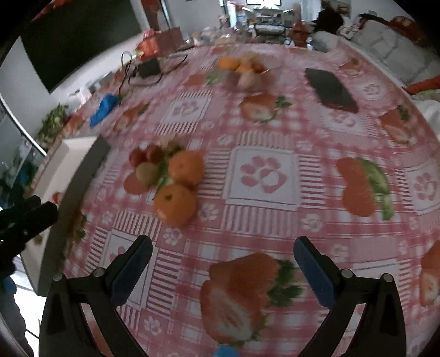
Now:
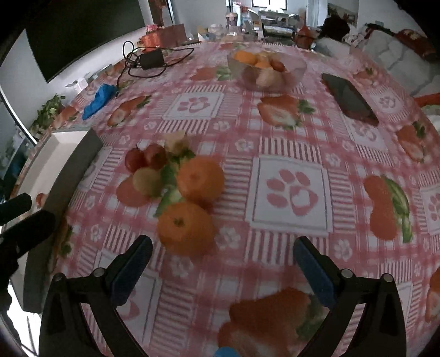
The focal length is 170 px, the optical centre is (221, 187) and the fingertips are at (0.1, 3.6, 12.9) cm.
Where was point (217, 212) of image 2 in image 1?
[200, 193]
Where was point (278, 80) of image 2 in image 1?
[258, 81]
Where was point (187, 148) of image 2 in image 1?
[178, 145]
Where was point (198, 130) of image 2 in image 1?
[188, 130]
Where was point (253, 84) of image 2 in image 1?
[236, 87]
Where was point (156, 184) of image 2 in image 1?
[154, 175]
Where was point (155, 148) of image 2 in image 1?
[153, 147]
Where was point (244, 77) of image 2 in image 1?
[228, 81]
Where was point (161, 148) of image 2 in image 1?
[158, 146]
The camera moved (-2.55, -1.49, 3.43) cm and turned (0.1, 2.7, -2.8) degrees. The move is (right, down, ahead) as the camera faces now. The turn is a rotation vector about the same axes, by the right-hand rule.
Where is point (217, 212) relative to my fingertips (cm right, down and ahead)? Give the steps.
In image 1: (200, 193)
Lens distortion: small
Corrected for the turn = (200, 193) rotated by (-0.1, -2.7, 2.8) degrees = (192, 192)
Shift in x = 192 - 217 = -25 px
Pixels from centre = 192 - 221 = -29 px
Depth = (focal length * move right - pixels from centre * move ahead) / shift = (170 * (-2.55) - (-29) * 3.43) / (-25) = (-433.5 - (-99.47)) / (-25) = -334.03 / (-25) = 13.4 cm
Right of the camera = (x - centre x) * depth / focal length = (217 - 221) * 13.4 / 170 = -0.3 cm
Down from the camera = (y - centre y) * depth / focal length = (212 - 187) * 13.4 / 170 = 2.0 cm
From the fingertips = (right, down, depth) - fingertips = (-0.3, 2.0, 13.4) - (0.1, 3.6, 12.9) = (-0.4, -1.6, 0.5) cm
Between the fingers? maybe
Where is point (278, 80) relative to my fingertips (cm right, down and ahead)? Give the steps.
In image 1: (258, 81)
Lens distortion: too large to triangulate
Estimated depth: about 19.1 cm
Right of the camera: about 7.8 cm
Down from the camera: about -14.7 cm
From the fingertips = (right, down, depth) - fingertips = (7.8, -14.7, 19.1) - (0.1, 3.6, 12.9) = (7.7, -18.3, 6.2) cm
Between the fingers? no
